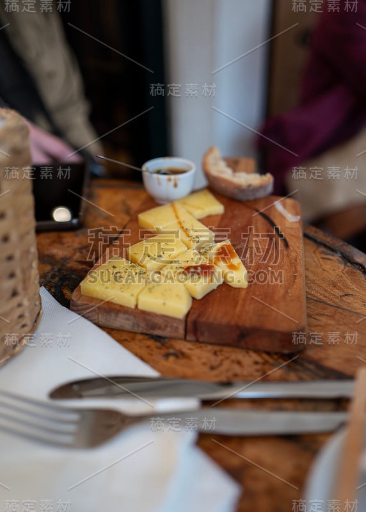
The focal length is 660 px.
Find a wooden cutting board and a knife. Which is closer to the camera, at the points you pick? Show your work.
Wooden cutting board: at (228, 303), depth ≈ 51.6 cm
Knife: at (198, 388), depth ≈ 45.1 cm
Compare the depths: 45.1 < 51.6
Answer: knife
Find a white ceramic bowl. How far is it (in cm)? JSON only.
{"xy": [168, 181], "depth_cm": 63.7}
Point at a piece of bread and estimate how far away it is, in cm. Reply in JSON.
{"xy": [235, 179], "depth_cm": 65.5}
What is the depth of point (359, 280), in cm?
56.5
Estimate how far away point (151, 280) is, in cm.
52.3
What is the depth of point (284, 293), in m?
0.53
